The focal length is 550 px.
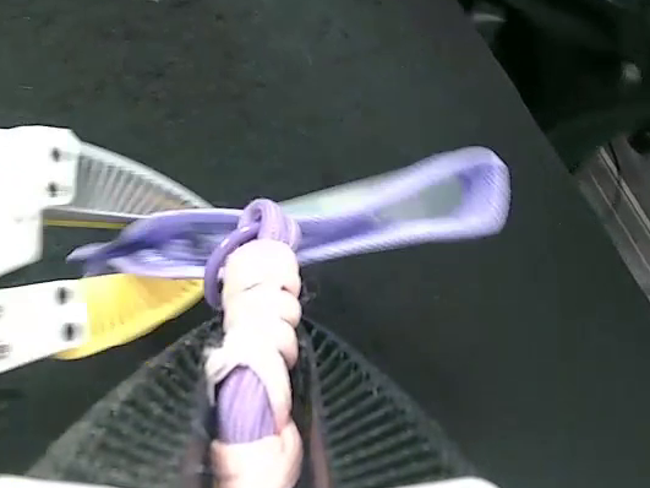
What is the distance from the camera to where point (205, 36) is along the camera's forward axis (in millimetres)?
411

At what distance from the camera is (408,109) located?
0.46 metres

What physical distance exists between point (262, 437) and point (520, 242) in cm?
39.9

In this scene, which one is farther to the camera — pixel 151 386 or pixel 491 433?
pixel 491 433

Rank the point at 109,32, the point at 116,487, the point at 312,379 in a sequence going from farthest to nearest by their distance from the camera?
1. the point at 109,32
2. the point at 312,379
3. the point at 116,487

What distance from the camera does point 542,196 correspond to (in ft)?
1.58

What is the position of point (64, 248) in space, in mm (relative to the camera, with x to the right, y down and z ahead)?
(-147, 2, 307)

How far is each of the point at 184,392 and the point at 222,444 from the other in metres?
0.01

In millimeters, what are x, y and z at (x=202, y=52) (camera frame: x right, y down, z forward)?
(-91, -142, 407)

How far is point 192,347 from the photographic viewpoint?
0.11 m

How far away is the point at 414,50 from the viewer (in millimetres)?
477

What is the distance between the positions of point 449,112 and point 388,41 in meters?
0.08

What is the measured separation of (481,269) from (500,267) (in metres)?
0.02

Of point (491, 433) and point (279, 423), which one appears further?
point (491, 433)

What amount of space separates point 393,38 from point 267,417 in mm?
431

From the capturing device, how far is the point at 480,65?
0.50 meters

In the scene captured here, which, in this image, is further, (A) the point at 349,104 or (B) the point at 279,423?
(A) the point at 349,104

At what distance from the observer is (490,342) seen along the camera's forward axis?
0.42 meters

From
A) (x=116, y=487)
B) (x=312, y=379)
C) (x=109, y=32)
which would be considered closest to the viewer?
(x=116, y=487)

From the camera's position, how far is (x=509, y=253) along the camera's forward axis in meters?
0.45

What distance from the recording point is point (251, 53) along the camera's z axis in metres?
0.42

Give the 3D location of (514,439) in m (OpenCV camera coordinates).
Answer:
(0.135, 0.139, 0.407)

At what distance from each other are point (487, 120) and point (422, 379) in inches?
9.05
